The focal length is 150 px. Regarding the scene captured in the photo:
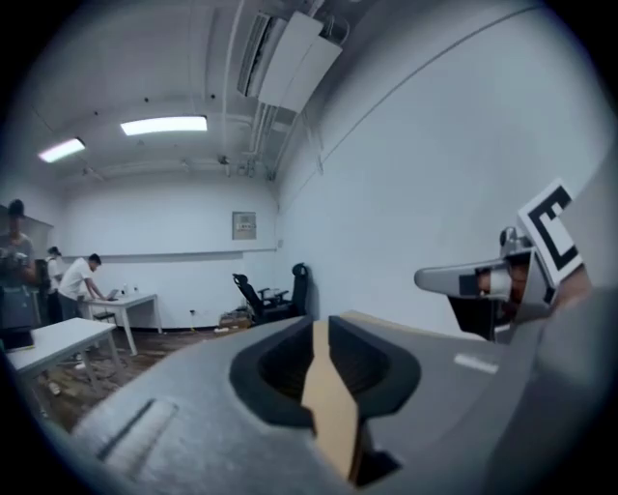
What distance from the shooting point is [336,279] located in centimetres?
121.5

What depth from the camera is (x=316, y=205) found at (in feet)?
4.811

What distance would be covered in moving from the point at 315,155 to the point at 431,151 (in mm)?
1094

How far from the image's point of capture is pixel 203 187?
2.099 meters

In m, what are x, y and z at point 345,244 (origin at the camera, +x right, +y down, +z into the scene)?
(0.235, -0.014, 1.103)

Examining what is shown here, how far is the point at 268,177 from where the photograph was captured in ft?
8.629

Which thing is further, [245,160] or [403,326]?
[245,160]

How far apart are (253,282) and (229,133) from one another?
8.020 ft

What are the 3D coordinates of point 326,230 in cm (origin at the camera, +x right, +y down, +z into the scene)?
(11.2, -14.0, 132.1)

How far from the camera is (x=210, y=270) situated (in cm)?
214.0

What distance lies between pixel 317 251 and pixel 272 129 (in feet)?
5.904

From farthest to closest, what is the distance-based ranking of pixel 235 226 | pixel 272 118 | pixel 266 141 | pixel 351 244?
pixel 235 226 → pixel 266 141 → pixel 272 118 → pixel 351 244

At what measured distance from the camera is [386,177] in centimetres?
74.3

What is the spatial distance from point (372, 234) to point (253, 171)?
98.58 inches

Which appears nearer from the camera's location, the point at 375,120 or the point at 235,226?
the point at 375,120

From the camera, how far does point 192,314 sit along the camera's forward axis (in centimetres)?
189.7

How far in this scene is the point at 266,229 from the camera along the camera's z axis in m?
2.600

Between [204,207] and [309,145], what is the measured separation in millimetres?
1991

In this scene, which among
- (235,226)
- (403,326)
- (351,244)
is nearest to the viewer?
(403,326)

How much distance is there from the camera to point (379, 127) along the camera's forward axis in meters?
0.724

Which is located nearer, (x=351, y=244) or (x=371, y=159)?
(x=371, y=159)

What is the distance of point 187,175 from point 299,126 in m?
2.116

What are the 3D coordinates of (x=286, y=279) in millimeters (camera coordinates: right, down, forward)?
(-445, 536, 2237)
